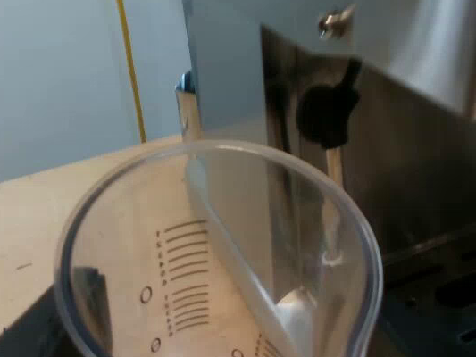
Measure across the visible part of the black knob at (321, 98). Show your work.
True size ≈ 2.3 cm
Edge pixels: (303, 93), (353, 108)
Size in pixels = √((353 − 303)² + (108 − 93)²) = 52 px
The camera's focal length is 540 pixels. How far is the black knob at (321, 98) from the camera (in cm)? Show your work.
Distance from the camera = focal length × true size / size in pixels = 540 × 2.3 / 52 = 23.9 cm
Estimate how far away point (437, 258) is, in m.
0.331
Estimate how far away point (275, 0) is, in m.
0.223
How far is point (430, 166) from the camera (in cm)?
30.8
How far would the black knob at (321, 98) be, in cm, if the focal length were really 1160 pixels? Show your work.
Distance from the camera = focal length × true size / size in pixels = 1160 × 2.3 / 52 = 51.3 cm
